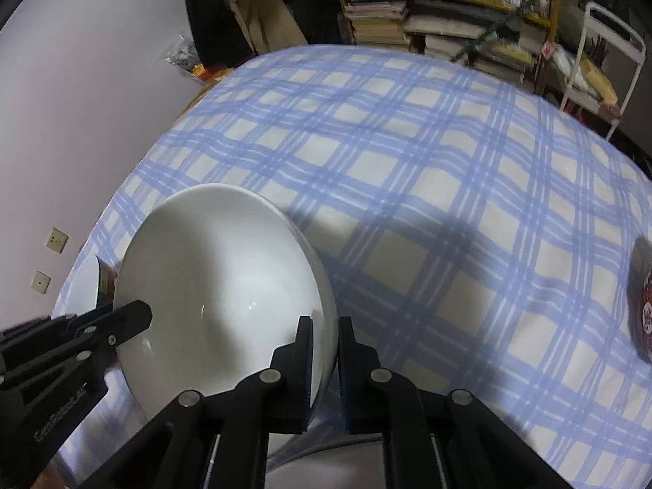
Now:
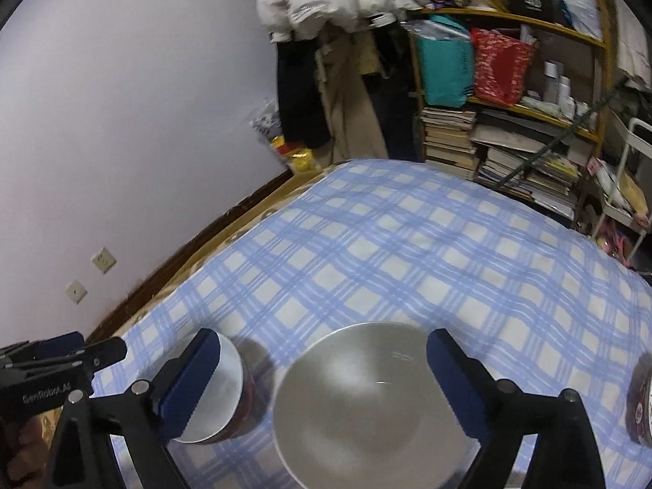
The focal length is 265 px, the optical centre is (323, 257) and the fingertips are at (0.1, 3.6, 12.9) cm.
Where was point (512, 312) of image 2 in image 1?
[430, 162]
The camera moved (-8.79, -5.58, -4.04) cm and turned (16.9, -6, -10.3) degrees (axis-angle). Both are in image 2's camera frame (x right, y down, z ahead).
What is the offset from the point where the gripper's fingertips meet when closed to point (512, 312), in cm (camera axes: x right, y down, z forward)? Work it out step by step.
In image 1: (430, 162)
Lens distortion: too large to triangulate
Depth by eye ≈ 21.0 cm
Right of the camera ≈ 18.8 cm
Down from the camera ≈ 5.5 cm
From the fingertips = (right, down, depth) - fingertips = (18.8, 5.5, 21.0) - (0.1, 3.6, 12.9) = (18.7, 1.9, 8.1) cm
Is that point where the fingertips would close? no
